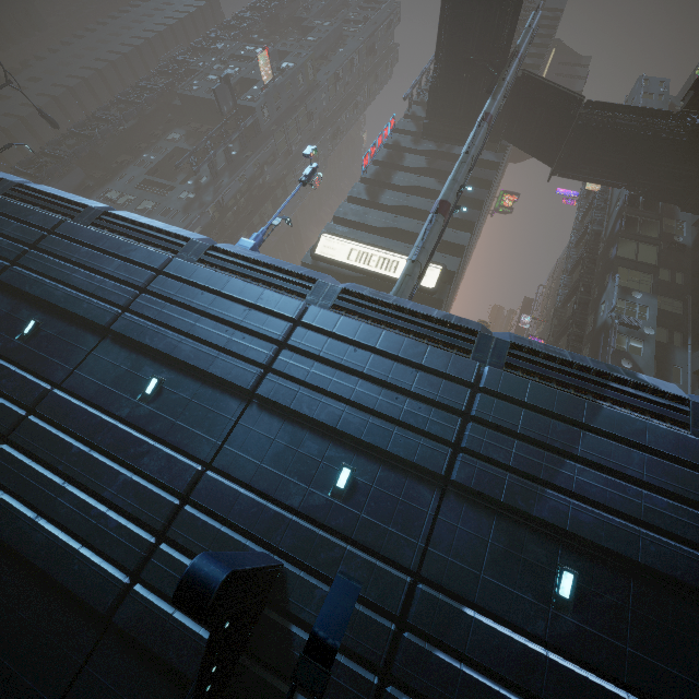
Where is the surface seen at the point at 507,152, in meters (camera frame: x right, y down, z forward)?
(17.77, -22.19, 39.34)

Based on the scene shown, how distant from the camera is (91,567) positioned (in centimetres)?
838

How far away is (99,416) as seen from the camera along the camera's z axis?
10336 millimetres

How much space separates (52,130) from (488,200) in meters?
66.1

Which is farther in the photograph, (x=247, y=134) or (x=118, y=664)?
(x=247, y=134)

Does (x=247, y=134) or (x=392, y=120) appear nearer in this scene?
(x=392, y=120)

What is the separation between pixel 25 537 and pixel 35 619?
6.20 ft

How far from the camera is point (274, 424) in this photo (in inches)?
398

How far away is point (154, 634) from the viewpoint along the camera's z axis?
7664 millimetres

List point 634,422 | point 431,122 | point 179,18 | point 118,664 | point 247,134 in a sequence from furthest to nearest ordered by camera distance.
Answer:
point 179,18
point 247,134
point 431,122
point 634,422
point 118,664

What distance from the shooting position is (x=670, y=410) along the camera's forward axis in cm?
1007

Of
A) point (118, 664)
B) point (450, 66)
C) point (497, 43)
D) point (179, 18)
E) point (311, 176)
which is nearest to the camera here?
point (118, 664)

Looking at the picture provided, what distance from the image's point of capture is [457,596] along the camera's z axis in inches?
315

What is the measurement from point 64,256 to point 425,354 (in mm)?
14548

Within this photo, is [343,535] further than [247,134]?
No

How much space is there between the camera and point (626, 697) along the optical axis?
6.72m

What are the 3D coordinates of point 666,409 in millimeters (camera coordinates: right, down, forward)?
(9106, 1708, 10031)

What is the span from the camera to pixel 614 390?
10461 millimetres

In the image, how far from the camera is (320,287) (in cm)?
1283

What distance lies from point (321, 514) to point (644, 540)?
749cm

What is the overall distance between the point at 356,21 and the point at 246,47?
75.5 feet

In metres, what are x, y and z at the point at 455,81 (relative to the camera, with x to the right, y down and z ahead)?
(9.14, -23.02, 30.00)

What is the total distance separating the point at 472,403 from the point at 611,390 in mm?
4262
